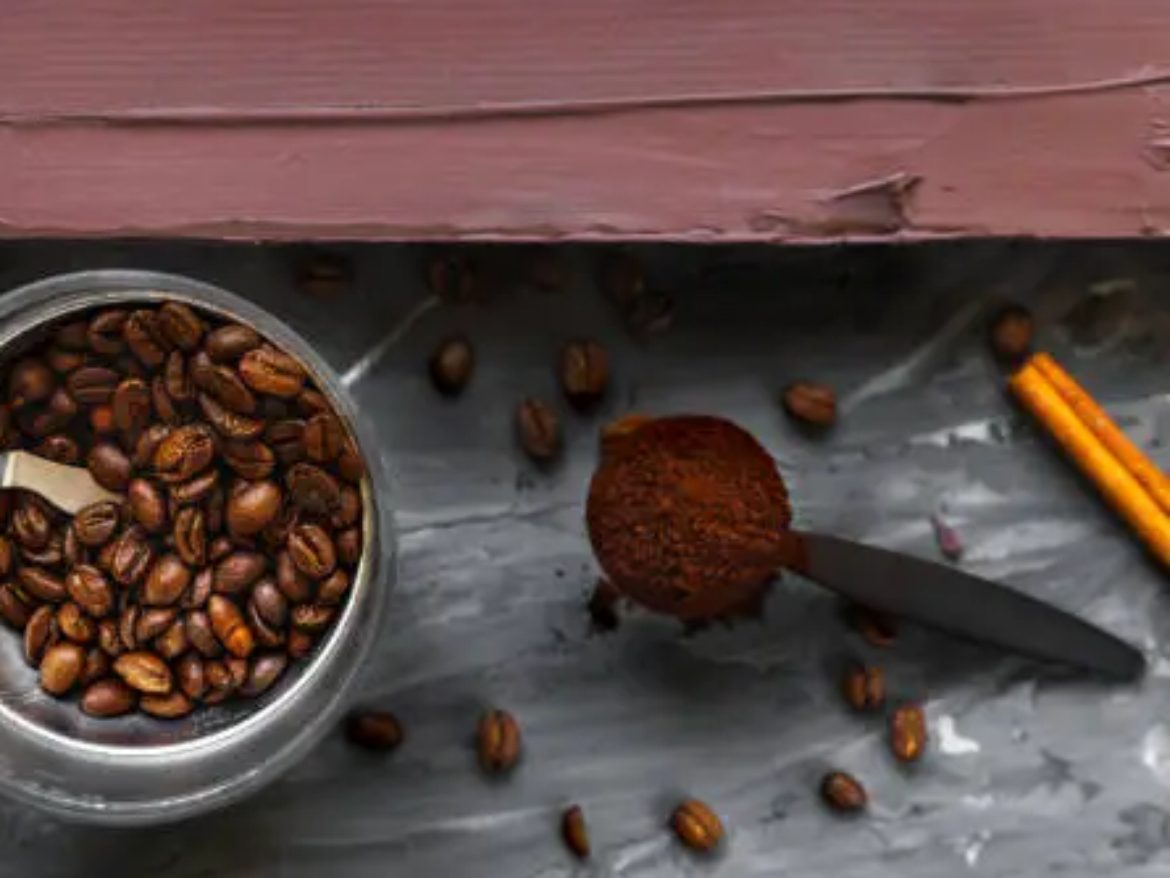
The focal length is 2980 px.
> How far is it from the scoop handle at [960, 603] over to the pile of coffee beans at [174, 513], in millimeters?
Approx. 145 millimeters
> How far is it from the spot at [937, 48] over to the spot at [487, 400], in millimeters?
Approx. 106 millimeters
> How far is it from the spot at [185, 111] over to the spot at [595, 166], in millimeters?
Approx. 73 millimeters
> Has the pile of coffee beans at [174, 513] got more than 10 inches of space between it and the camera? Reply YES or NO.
YES
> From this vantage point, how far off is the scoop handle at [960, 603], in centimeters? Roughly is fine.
Approx. 55 centimeters
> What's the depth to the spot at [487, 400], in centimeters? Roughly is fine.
Approx. 56 centimeters
